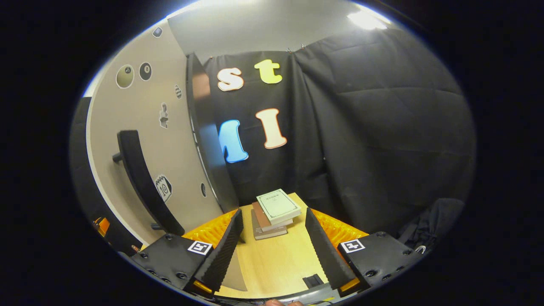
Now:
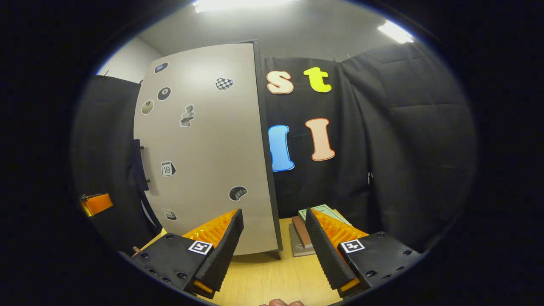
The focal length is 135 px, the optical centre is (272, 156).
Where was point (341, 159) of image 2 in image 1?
[294, 144]
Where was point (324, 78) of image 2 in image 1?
[275, 69]
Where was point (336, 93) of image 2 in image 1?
[288, 83]
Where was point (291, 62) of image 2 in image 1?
[243, 57]
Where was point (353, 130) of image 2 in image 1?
[303, 117]
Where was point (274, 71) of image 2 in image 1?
[225, 69]
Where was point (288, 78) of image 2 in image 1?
[238, 74]
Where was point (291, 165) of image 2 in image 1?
[245, 156]
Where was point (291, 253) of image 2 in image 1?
[254, 237]
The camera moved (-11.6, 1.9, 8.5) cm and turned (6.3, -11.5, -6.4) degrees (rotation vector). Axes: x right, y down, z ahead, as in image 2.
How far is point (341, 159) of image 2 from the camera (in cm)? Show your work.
Match in image 1: (294, 144)
Lens distortion: too large to triangulate
Depth by eye ≈ 83.3 cm
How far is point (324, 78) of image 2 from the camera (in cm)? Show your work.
Match in image 1: (275, 69)
Lens distortion: too large to triangulate
Depth by eye ≈ 82.9 cm
